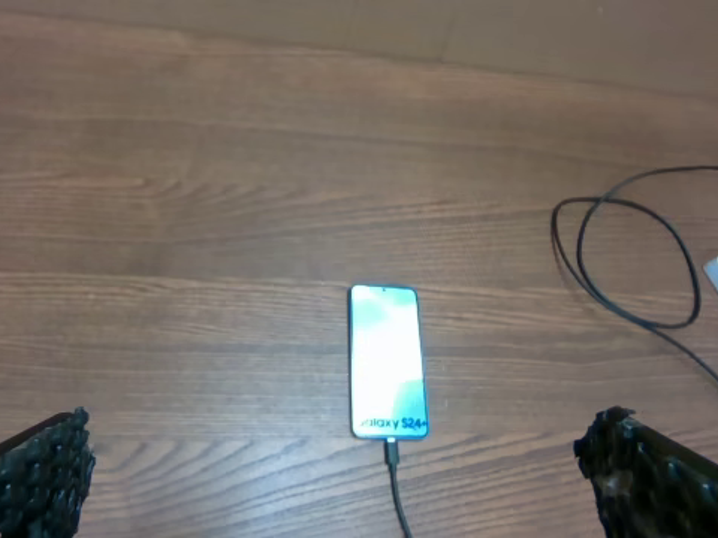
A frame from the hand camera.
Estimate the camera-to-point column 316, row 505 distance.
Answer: It's about 42.5 cm away.
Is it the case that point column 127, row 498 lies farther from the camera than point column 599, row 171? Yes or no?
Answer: no
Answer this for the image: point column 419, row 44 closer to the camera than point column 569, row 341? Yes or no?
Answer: no
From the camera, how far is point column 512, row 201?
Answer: 64.7 cm or so.
